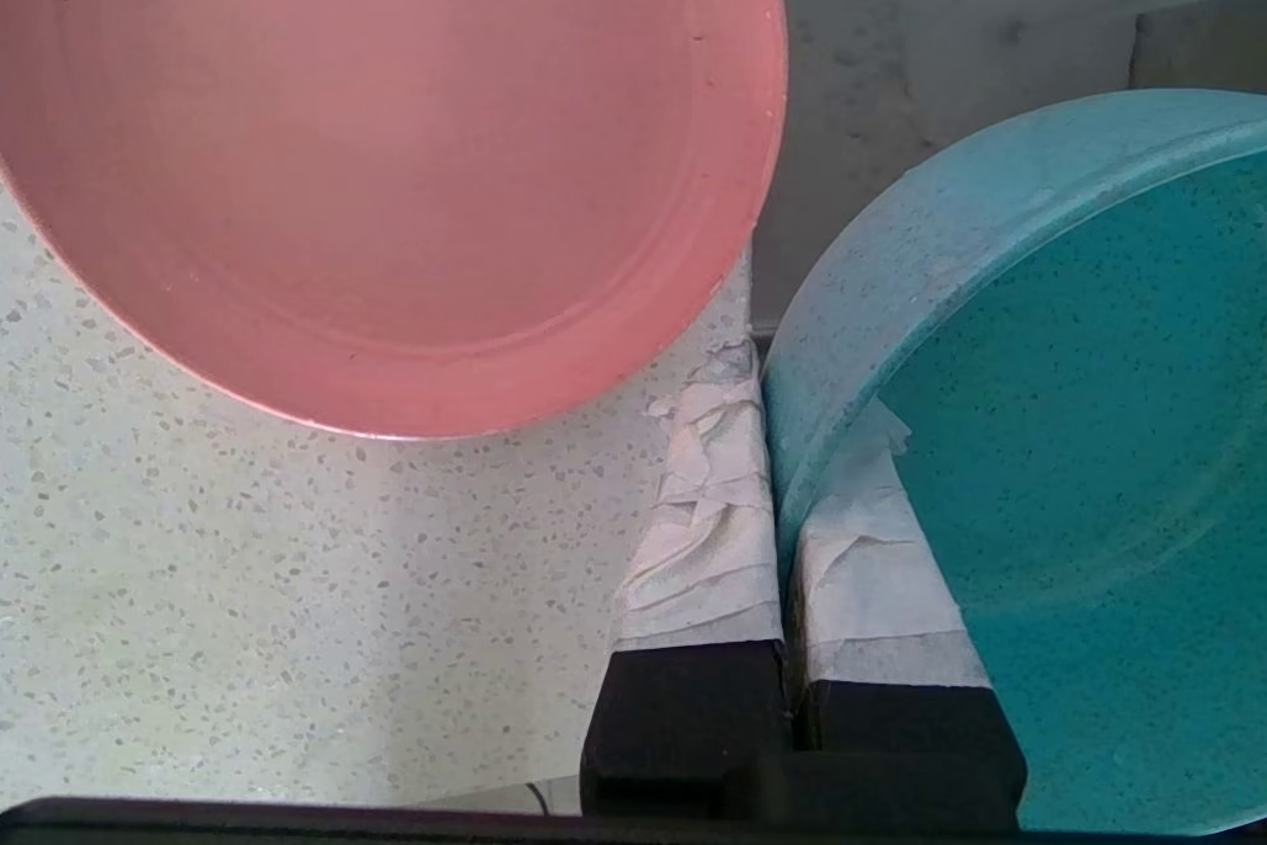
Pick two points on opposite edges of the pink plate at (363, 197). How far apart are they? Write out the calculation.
Physical span ≈ 19.2 cm
Endpoints: (19, 197), (762, 197)
Apparent span = 762 - 19 = 743 px
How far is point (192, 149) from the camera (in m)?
0.217
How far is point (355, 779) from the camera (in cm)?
31.1
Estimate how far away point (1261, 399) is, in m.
0.163
